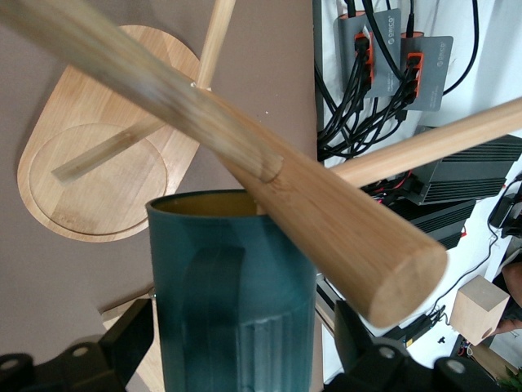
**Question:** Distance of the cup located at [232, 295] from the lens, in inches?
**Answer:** 4.2 inches.

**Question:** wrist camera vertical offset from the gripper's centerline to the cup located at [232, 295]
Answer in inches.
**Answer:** Up: 1.4 inches.

